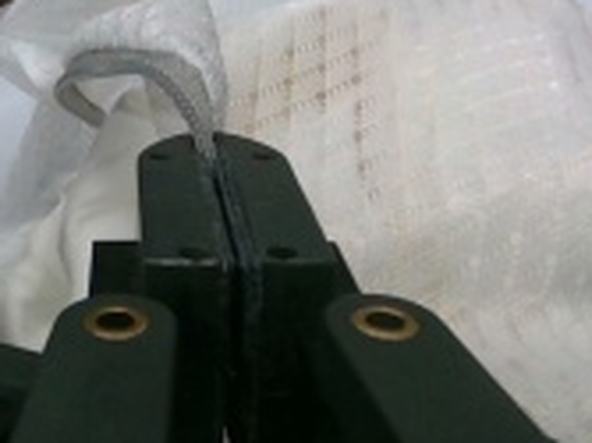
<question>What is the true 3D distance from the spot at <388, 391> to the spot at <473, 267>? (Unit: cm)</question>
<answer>It's about 10.0 cm.</answer>
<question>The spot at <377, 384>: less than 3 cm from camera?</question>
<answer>no</answer>
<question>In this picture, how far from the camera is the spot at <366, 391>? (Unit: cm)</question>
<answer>It's 6.5 cm away.</answer>
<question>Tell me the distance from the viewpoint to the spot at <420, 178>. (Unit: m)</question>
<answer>Looks like 0.173 m.</answer>
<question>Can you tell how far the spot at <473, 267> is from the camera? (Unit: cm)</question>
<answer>Looks like 16.2 cm.</answer>
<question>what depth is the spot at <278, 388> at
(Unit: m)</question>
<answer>Roughly 0.084 m from the viewpoint.</answer>
